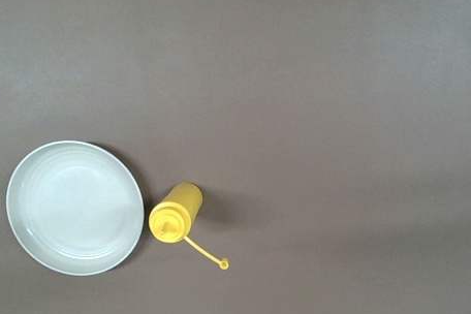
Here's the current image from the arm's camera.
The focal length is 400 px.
the beige plate - width	198 millimeters
the yellow squeeze bottle distance from lens	430 millimeters
